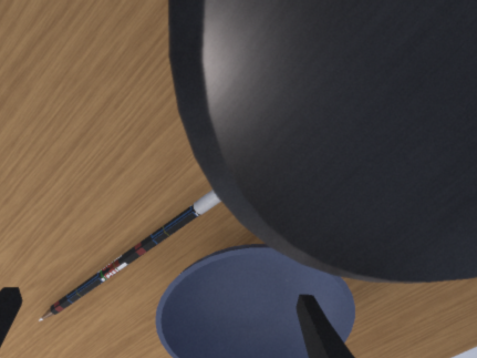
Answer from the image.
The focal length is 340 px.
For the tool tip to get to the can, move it 1.1 inches right, 2.7 inches up and 1.7 inches back.
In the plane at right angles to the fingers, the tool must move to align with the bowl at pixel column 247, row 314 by 1.7 inches right and 3.1 inches down.
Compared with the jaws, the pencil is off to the left.
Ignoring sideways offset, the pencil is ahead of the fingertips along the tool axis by 2.5 inches.
